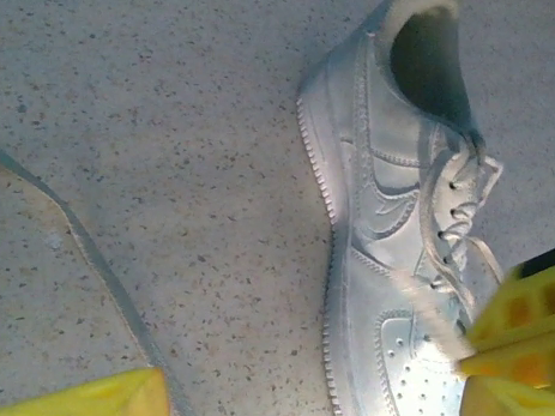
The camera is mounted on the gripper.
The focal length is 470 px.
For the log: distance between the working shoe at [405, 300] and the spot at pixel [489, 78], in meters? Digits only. 0.321
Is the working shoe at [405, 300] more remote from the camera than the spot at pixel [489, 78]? nope
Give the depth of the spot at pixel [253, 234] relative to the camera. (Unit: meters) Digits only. 0.278
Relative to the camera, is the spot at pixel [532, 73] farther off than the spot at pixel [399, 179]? yep
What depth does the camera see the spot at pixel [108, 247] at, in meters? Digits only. 0.240
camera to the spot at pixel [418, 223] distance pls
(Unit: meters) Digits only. 0.231
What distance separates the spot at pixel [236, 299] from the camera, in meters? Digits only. 0.259
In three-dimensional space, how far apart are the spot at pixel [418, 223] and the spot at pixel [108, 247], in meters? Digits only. 0.157
